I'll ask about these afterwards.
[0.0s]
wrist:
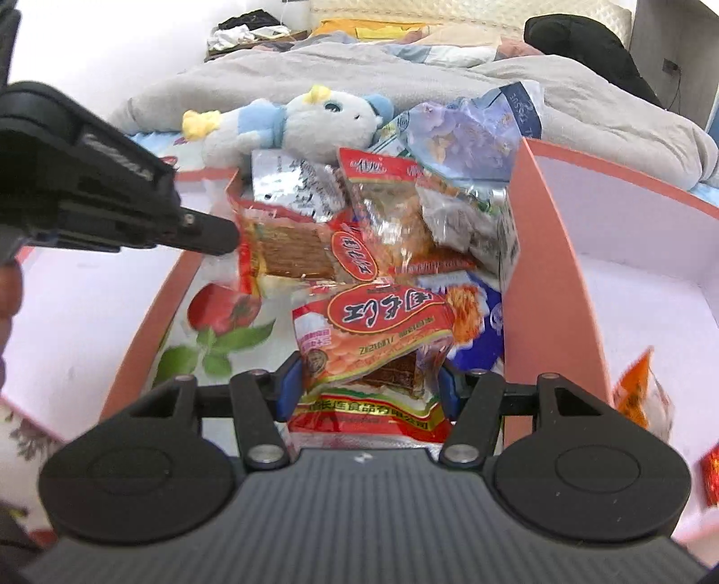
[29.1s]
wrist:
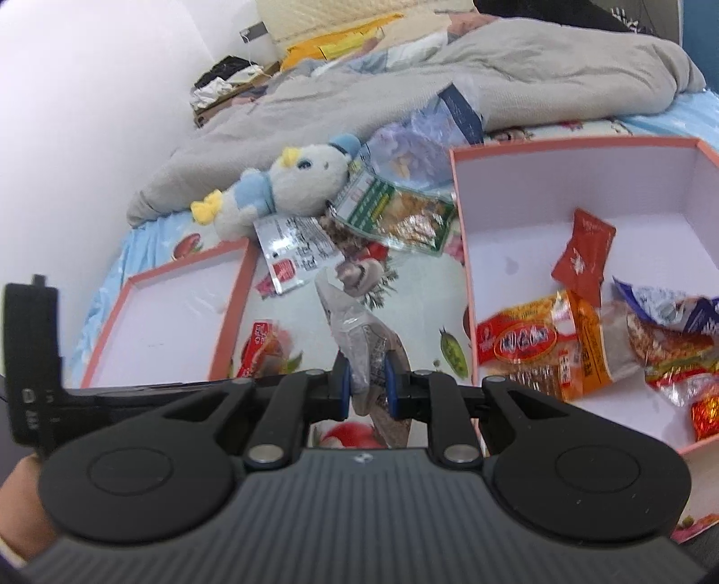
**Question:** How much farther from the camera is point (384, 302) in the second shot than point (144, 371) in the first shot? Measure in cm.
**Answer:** 15.6 cm

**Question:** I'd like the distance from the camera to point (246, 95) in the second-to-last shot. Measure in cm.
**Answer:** 48.1 cm

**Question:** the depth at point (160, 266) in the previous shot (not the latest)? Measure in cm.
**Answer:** 29.9 cm

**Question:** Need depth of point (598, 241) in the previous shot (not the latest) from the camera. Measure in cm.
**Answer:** 30.0 cm

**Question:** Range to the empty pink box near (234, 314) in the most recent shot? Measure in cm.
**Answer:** 40.2 cm

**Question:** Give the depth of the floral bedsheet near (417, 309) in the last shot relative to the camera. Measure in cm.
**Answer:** 35.0 cm

